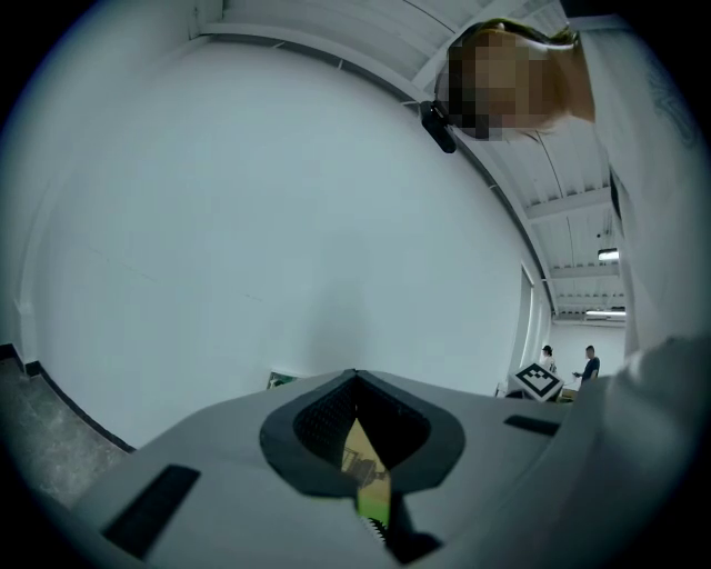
Of point (209,247) and point (370,168), which lies nearer to the camera? point (209,247)
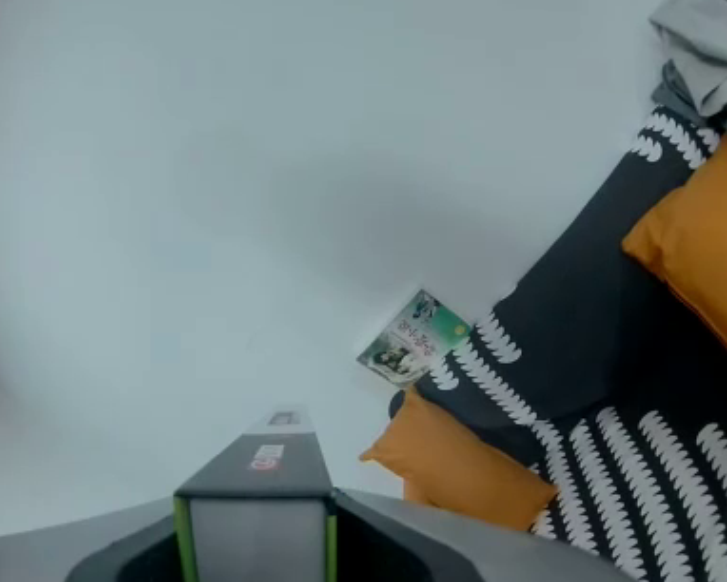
Of point (187,407) and point (295,253), which lies nearer to the camera? point (295,253)
